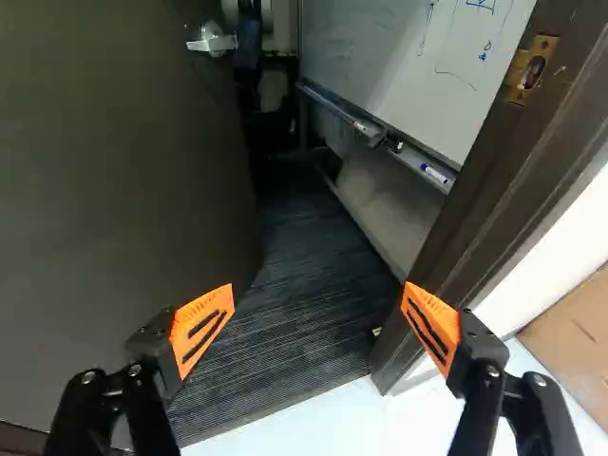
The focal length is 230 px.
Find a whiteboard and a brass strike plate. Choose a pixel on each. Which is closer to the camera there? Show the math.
Whiteboard: pixel (423, 64), depth ≈ 74.6 cm
Brass strike plate: pixel (528, 64), depth ≈ 24.6 cm
Depths: 24.6 < 74.6
Closer: brass strike plate
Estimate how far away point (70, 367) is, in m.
0.422
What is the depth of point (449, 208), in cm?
39.3
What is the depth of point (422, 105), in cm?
79.0
